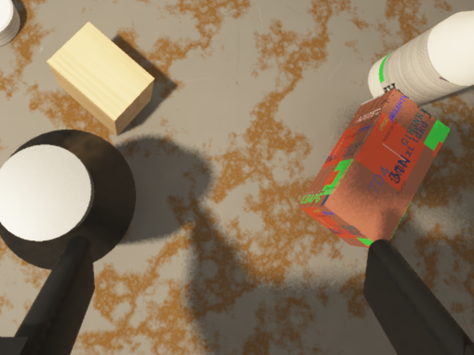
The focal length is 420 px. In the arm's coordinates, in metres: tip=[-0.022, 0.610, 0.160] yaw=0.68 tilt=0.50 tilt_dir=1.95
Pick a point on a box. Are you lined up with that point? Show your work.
Box: pixel (374, 170)
Where the gripper would land: (177, 239)
Error right in the image ≈ 0.127 m
Error up in the image ≈ 0.047 m
Image right, in the arm's axes = (cos(yaw), sin(yaw)) = (cos(0.68), sin(0.68)) = (0.778, 0.629)
Image up, in the arm's axes = (-sin(yaw), cos(yaw)) = (-0.629, 0.778)
Move = error right * image right + error up * image up = 0.127 * (0.778, 0.629) + 0.047 * (-0.629, 0.778) = (0.069, 0.116) m
Goal = tip + move = (-0.022, 0.610) + (0.069, 0.116) = (0.047, 0.726) m
Length of the move = sqrt(0.069^2 + 0.116^2) = 0.135 m
Lined up (within 0.02 m)? 0.135 >= 0.02, so no
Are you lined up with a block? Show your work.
Block: pixel (101, 78)
Where the gripper would land: (177, 239)
Error right in the image ≈ -0.054 m
Error up in the image ≈ 0.098 m
Image right, in the arm's axes = (cos(yaw), sin(yaw)) = (cos(0.68), sin(0.68)) = (0.778, 0.629)
Image up, in the arm's axes = (-sin(yaw), cos(yaw)) = (-0.629, 0.778)
Move = error right * image right + error up * image up = -0.054 * (0.778, 0.629) + 0.098 * (-0.629, 0.778) = (-0.104, 0.042) m
Goal = tip + move = (-0.022, 0.610) + (-0.104, 0.042) = (-0.126, 0.652) m
Length of the move = sqrt((-0.104)^2 + 0.042^2) = 0.112 m
Lined up (within 0.02 m)? 0.112 >= 0.02, so no
